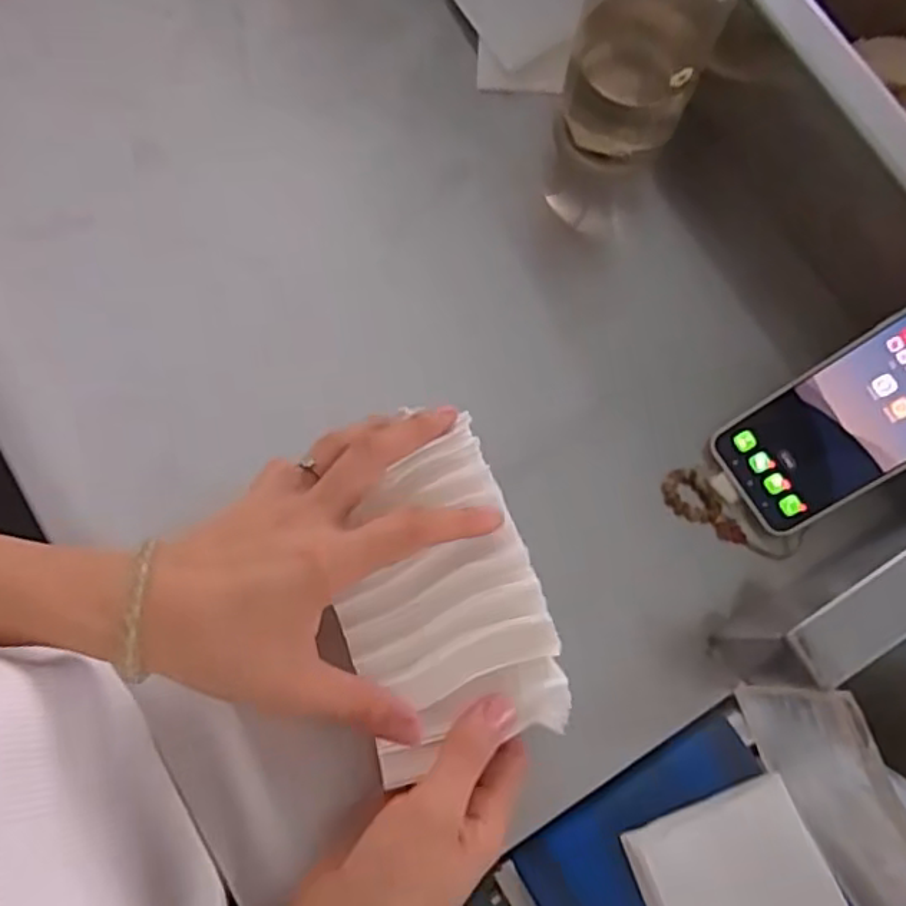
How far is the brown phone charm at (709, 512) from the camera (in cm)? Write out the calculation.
Endpoints: (678, 468), (748, 546)
Physical span ≈ 6.4 cm
Apparent span = sqrt((748 - 678)^2 + (546 - 468)^2) = 105 px
Focal length ≈ 810 px
Depth = focal length * physical span / apparent span = 810 * 6.4 / 105 = 49.4 cm
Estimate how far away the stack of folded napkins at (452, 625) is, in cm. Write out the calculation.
Endpoints: (457, 418), (564, 730)
Physical span ≈ 15.8 cm
Apparent span = sqrt((564 - 457)^2 + (730 - 418)^2) = 330 px
Depth = focal length * physical span / apparent span = 810 * 15.8 / 330 = 38.8 cm
